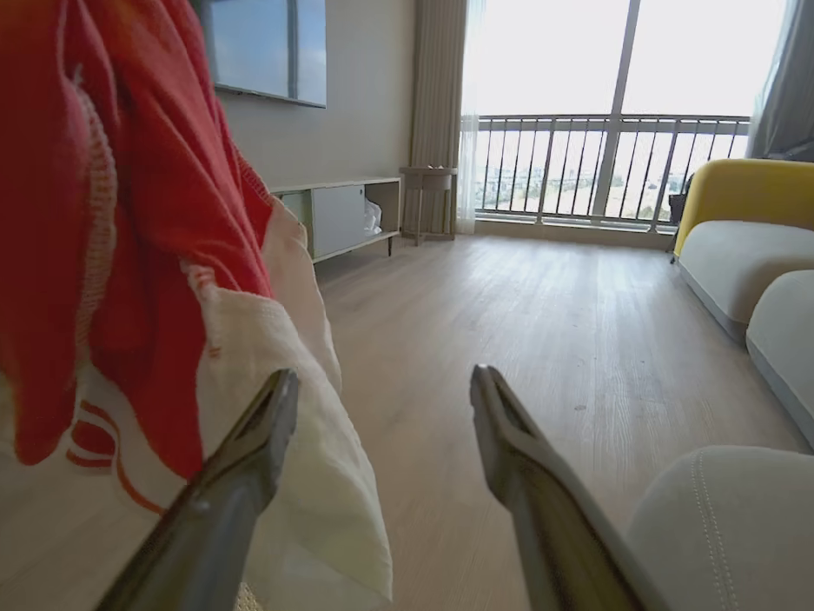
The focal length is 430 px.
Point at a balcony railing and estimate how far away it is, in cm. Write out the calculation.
Position in the image: (557, 175)
Opposite edges: (610, 222), (611, 118)
Apparent span = √((611 - 610)² + (222 - 118)²) = 104 px
Actual span ≈ 75.2 cm
Depth = focal length · actual span / apparent span = 430 · 75.2 / 104 = 310.9 cm
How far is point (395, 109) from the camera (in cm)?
322.8
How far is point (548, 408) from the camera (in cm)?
112.5
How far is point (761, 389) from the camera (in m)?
1.197
